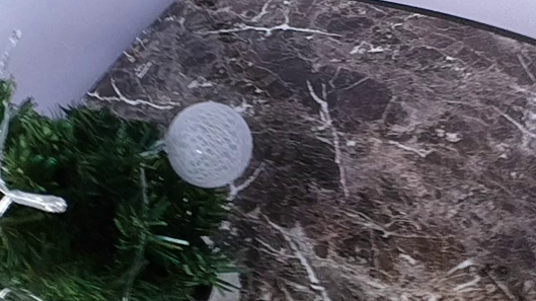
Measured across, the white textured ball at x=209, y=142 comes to 4.8 cm.
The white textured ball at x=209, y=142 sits 19.1 cm from the camera.
